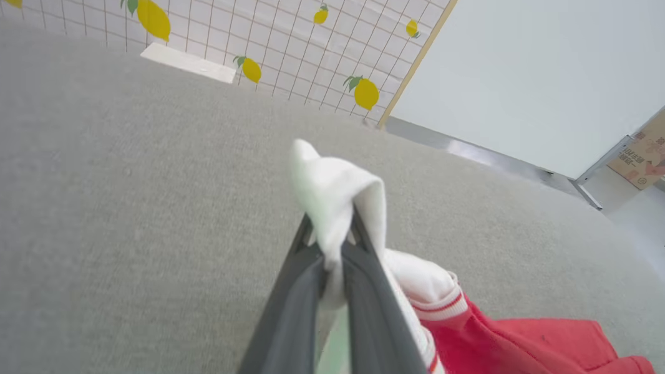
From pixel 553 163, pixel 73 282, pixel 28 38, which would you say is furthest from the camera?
pixel 553 163

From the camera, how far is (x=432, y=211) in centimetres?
32.5

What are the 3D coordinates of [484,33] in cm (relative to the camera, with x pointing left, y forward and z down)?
(-50.1, 100.4, -50.7)

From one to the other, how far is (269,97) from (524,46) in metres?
1.060

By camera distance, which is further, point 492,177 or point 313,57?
point 313,57

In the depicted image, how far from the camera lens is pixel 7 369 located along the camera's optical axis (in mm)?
120

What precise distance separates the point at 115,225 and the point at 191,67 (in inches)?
27.74

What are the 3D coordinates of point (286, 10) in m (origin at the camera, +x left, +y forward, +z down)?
(0.116, 0.744, -0.442)

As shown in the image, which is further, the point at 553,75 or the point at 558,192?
the point at 553,75

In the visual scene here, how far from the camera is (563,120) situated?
1277 mm

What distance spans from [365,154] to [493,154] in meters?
1.239

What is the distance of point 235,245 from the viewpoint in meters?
0.204

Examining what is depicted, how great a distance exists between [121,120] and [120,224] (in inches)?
4.32

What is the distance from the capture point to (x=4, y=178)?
0.565ft

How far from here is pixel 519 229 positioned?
37.7cm

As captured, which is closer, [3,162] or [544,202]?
[3,162]

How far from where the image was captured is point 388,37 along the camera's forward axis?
81.0 centimetres

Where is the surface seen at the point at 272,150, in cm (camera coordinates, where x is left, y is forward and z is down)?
(5.9, 29.2, -3.6)

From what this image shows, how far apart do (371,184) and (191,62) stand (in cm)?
85.0

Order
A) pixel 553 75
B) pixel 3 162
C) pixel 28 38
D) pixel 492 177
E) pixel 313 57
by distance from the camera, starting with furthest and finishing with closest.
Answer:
pixel 553 75 > pixel 313 57 > pixel 492 177 > pixel 28 38 > pixel 3 162

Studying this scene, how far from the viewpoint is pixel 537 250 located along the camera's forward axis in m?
0.357

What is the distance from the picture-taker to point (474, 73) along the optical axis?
1097 mm

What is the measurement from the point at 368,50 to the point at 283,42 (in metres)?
0.231
